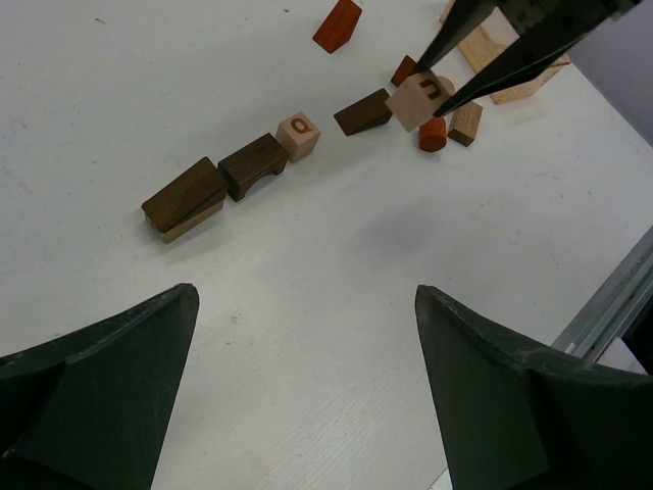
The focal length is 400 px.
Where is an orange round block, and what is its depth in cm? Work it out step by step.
Location: (433, 135)
Edge pixels: (418, 135), (446, 135)
Size in pixels = 446 - 418 = 28 px
Actual size ≈ 2.9 cm
Depth = focal length × actual size / size in pixels = 400 × 2.9 / 28 = 41.4 cm
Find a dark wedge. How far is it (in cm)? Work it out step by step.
Location: (363, 111)
Edge pixels: (359, 101), (373, 127)
Size in pixels = √((373 - 359)² + (127 - 101)²) = 30 px
Actual size ≈ 3.2 cm
Depth = focal length × actual size / size in pixels = 400 × 3.2 / 30 = 42.7 cm
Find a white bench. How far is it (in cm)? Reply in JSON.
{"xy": [337, 286], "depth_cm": 36.5}
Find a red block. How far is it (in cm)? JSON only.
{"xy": [339, 25], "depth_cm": 46.3}
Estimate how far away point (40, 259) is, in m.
0.302
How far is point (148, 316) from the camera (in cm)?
11.0
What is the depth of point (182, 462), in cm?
28.0
